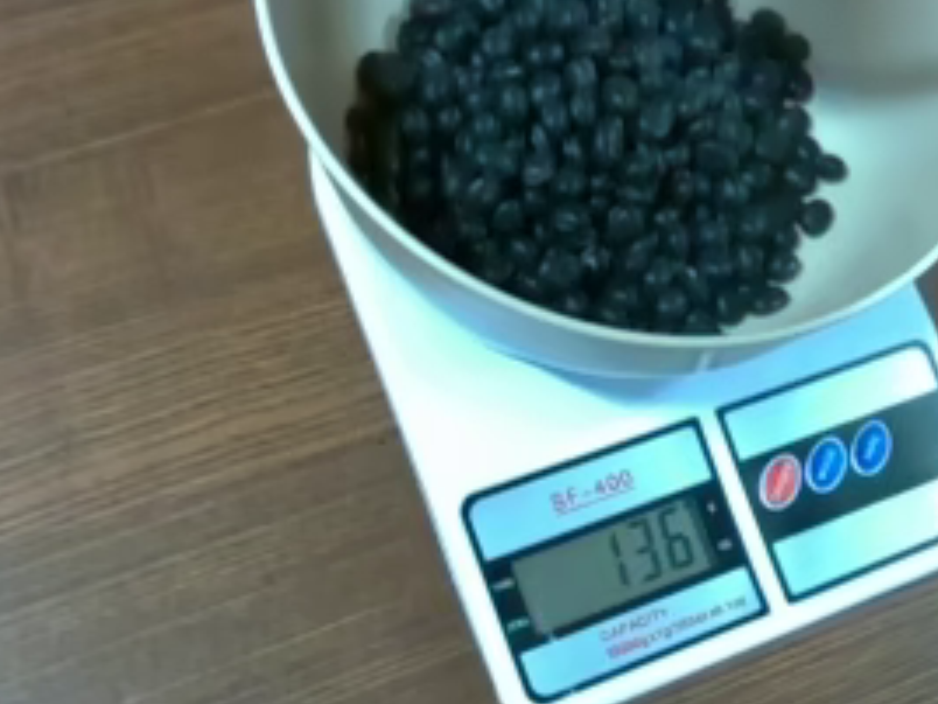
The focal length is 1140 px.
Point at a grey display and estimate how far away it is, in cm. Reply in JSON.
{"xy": [645, 551], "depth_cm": 29.5}
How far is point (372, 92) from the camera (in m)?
0.281
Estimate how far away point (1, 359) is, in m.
0.295
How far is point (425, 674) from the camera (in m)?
0.295
